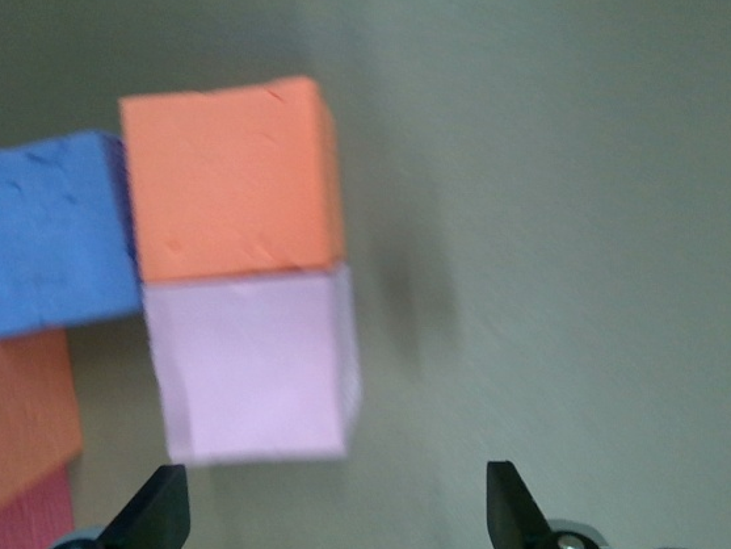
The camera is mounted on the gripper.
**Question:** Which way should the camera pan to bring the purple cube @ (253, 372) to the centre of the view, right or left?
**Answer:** left

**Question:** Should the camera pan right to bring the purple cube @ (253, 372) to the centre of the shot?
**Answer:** no

